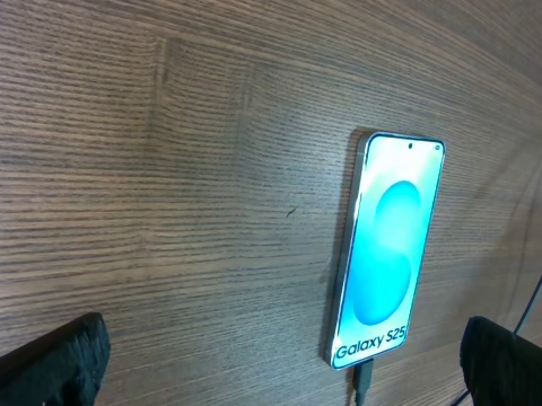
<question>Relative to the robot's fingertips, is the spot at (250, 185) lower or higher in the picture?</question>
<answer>higher</answer>
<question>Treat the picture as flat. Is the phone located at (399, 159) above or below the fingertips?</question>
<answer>above</answer>
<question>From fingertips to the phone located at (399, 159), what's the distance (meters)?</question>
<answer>0.141 meters</answer>
